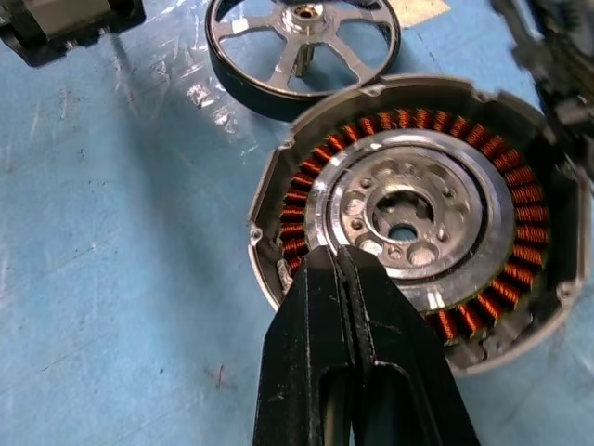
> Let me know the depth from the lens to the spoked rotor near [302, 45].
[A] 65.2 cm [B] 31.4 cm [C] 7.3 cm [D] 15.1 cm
[D]
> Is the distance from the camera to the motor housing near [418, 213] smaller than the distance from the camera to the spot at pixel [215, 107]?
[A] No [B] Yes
[B]
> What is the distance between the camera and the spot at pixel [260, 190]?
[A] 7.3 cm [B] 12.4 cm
[B]
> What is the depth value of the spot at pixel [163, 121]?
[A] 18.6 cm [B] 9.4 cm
[A]
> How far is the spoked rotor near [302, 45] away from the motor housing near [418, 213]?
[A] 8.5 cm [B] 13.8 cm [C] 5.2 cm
[A]
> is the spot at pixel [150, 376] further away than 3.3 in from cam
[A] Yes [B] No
[A]
